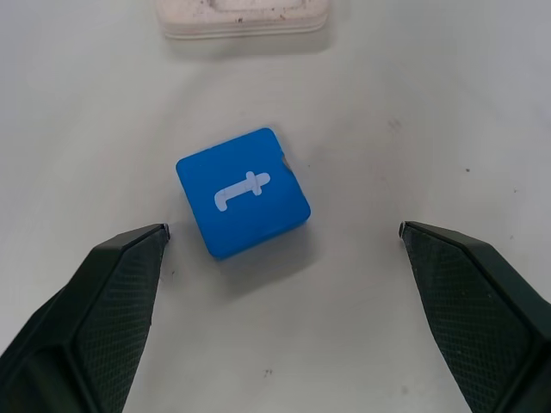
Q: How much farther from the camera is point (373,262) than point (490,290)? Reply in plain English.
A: Point (373,262) is farther by 39 mm.
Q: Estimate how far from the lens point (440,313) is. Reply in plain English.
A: I'd estimate 81 mm.
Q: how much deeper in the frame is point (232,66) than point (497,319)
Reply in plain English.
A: About 59 mm.
